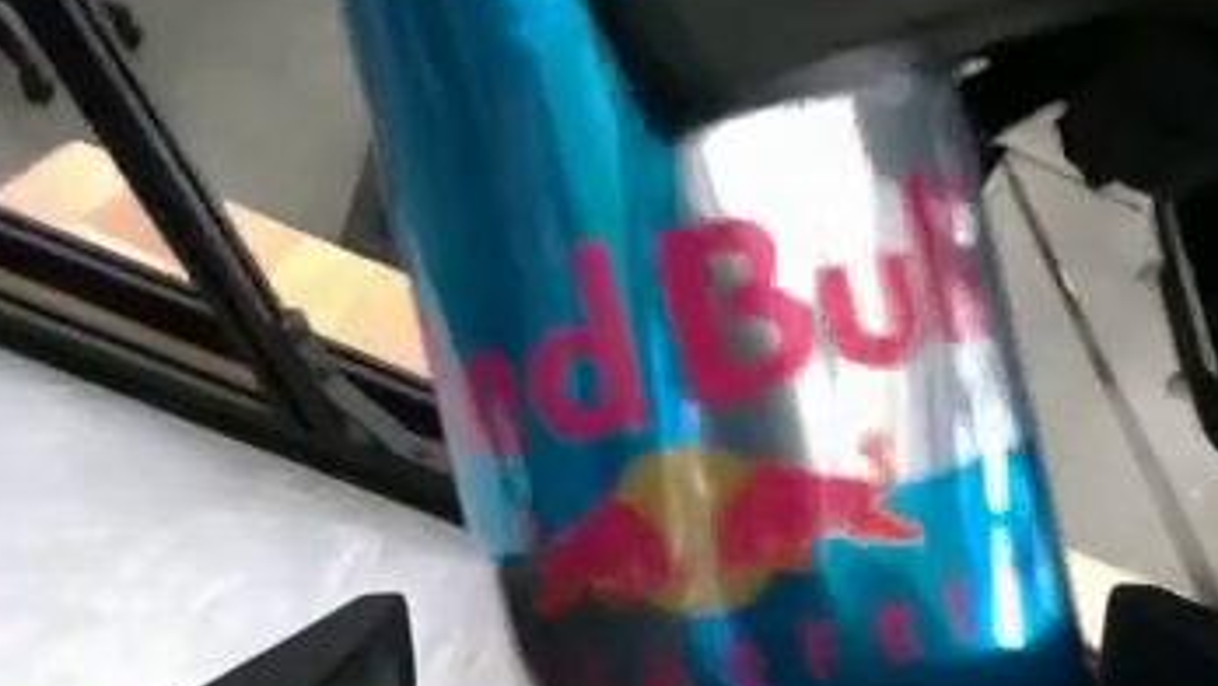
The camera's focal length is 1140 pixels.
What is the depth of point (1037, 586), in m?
0.089
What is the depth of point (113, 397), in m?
0.494
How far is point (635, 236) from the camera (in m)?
0.082
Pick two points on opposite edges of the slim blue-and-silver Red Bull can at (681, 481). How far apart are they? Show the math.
Actual size ~ 4.5 cm
Edge pixels: (474, 531), (1022, 401)
Apparent size = sqrt((1022 - 474)**2 + (531 - 401)**2) = 563 px
